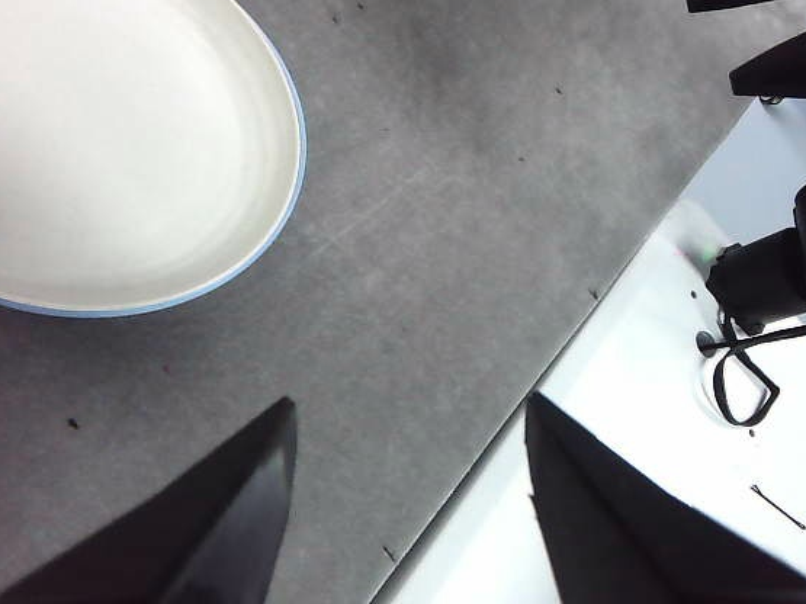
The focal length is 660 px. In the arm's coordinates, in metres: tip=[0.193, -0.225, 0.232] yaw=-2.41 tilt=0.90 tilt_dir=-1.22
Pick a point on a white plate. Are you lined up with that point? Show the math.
White plate: pixel (96, 112)
Where the gripper would land if it went straight down: (214, 512)
Gap right in the image ≈ -0.082 m
Gap up in the image ≈ 0.173 m
Image right, in the arm's axes = (cos(yaw), sin(yaw)) = (cos(-2.41), sin(-2.41)) = (-0.744, -0.668)
Image up, in the arm's axes = (-sin(yaw), cos(yaw)) = (0.668, -0.744)
Move = gap right * image right + gap up * image up = -0.082 * (-0.744, -0.668) + 0.173 * (0.668, -0.744) = (0.177, -0.074) m
Goal = tip + move = (0.193, -0.225) + (0.177, -0.074) = (0.370, -0.299) m
Length of the move = sqrt(0.177^2 + (-0.074)^2) = 0.192 m
Lined up (within 0.02 m)? 0.192 >= 0.02, so no
